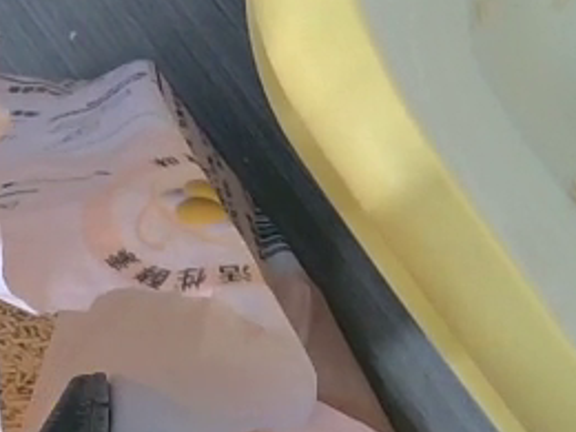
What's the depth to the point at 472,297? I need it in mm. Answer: Around 139mm.
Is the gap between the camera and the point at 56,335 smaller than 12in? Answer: yes
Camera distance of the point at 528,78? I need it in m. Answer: About 0.269m.
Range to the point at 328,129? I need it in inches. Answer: About 5.4in from the camera.
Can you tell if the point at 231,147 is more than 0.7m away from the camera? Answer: no
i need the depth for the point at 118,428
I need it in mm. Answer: Roughly 114mm from the viewpoint.
